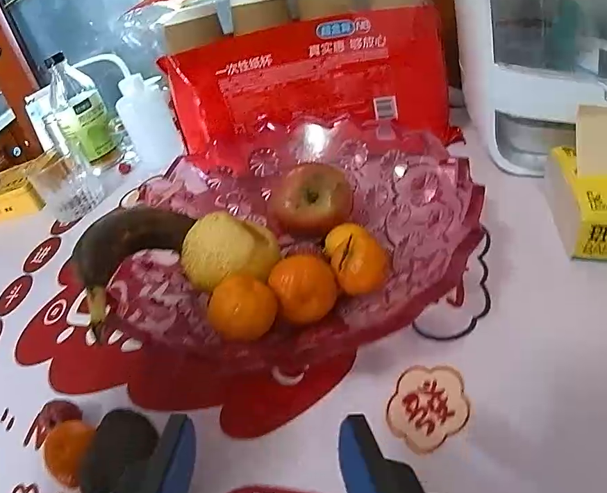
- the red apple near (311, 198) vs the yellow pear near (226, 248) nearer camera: yellow pear
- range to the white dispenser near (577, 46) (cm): 27.7
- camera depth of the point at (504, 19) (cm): 28.1
